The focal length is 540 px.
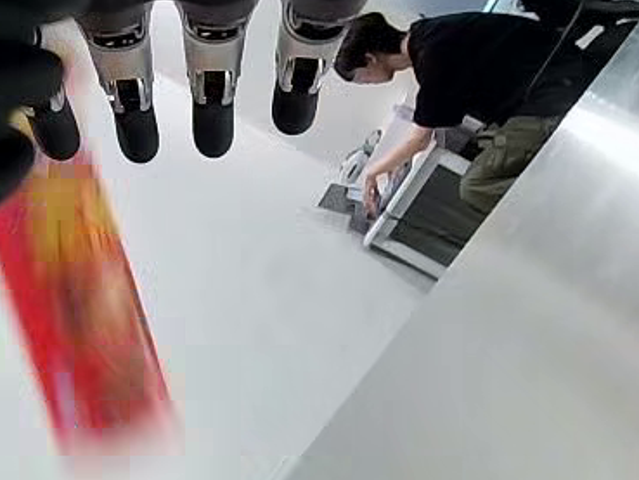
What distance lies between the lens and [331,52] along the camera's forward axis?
0.507 ft

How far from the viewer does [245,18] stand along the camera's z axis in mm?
136

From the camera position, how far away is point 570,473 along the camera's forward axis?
25.0 centimetres

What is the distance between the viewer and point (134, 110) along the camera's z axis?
0.183 meters

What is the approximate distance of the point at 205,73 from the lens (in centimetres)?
16.3

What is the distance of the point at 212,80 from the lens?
167 mm

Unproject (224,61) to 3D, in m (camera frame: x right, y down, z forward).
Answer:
(-0.028, -0.053, 0.158)

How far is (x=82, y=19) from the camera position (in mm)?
131

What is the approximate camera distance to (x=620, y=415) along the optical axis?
0.253 meters

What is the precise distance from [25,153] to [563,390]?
28.0 cm

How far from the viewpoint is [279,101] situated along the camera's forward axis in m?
0.179

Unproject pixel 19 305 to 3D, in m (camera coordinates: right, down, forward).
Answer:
(-0.064, 0.014, 0.109)

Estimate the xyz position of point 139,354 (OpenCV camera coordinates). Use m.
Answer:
(-0.041, 0.026, 0.120)
